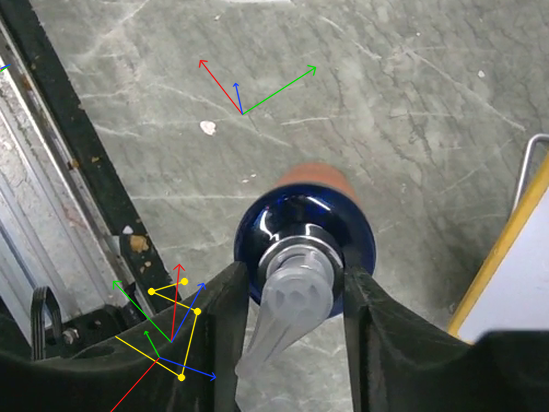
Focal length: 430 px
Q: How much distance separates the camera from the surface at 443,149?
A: 27.8 centimetres
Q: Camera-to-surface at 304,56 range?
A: 27.9 centimetres
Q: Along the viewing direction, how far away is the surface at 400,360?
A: 6.2 centimetres
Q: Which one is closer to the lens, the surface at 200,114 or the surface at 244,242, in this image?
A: the surface at 244,242
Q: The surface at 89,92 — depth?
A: 30.0 centimetres
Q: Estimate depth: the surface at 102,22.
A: 29.1 centimetres
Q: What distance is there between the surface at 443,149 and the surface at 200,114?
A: 16.3 centimetres
